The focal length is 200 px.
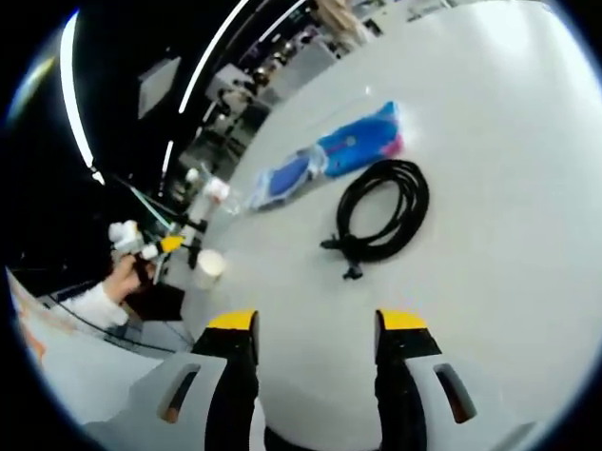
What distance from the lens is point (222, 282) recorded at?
0.420m

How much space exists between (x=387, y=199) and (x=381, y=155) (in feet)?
0.207

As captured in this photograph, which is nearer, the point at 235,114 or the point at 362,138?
the point at 362,138

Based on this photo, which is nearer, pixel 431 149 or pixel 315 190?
pixel 431 149

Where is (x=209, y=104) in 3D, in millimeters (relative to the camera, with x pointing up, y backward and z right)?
(2518, -3361, -1953)

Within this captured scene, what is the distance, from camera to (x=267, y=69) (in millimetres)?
2849

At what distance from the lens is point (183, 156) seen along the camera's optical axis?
3819 mm

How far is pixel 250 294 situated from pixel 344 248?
192 millimetres

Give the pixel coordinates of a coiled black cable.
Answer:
[381, 212]

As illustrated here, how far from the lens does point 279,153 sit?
53.1 cm

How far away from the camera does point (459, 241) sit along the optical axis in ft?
0.392

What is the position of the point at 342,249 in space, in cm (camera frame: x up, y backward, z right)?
(-2.3, -18.9, 4.0)

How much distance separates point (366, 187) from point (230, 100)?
405.5 cm

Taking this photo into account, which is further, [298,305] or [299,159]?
[299,159]

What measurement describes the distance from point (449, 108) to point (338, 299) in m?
0.263

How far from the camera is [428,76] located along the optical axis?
0.715 feet

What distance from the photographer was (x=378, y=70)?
0.353 metres

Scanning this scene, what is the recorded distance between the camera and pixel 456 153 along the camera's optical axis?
14.6 centimetres
